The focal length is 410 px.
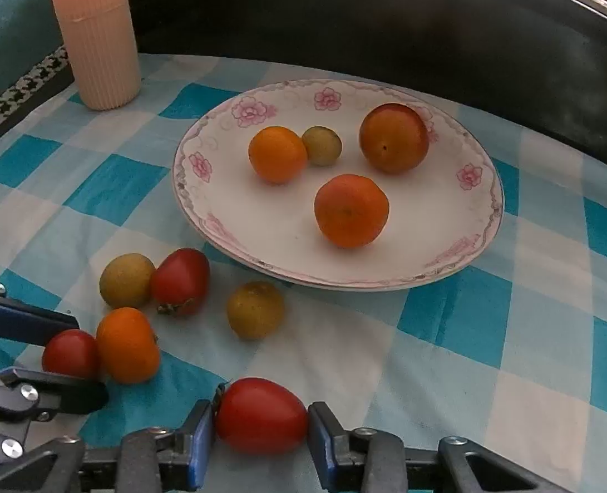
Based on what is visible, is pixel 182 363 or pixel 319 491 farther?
pixel 182 363

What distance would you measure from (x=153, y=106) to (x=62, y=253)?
163mm

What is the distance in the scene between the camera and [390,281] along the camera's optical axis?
17.1 centimetres

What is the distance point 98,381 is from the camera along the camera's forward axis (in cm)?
15.4

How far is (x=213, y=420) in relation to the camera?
0.128 m

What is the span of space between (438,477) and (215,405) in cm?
8.1

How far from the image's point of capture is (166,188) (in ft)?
0.826

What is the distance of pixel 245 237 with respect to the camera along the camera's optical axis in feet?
0.690

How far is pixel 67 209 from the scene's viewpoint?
0.239 metres

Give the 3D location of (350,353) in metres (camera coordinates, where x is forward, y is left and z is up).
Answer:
(0.181, -0.021, -0.047)

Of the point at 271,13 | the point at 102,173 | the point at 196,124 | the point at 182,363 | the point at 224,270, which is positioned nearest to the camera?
the point at 182,363

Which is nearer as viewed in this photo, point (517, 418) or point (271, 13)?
point (517, 418)

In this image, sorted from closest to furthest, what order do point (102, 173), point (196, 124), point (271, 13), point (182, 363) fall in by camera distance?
point (182, 363)
point (196, 124)
point (102, 173)
point (271, 13)

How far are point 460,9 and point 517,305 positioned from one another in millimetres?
213

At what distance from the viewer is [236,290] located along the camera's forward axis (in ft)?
0.601

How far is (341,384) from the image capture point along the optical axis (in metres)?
0.171

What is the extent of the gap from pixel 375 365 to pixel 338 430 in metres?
0.075

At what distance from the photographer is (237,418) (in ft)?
0.413

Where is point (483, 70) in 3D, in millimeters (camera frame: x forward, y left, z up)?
(285, -143, 143)

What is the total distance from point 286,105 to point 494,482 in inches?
10.22

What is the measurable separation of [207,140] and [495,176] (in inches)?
6.65

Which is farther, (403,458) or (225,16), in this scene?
(225,16)

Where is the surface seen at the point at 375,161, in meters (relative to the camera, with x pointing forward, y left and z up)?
(0.245, -0.044, 0.052)
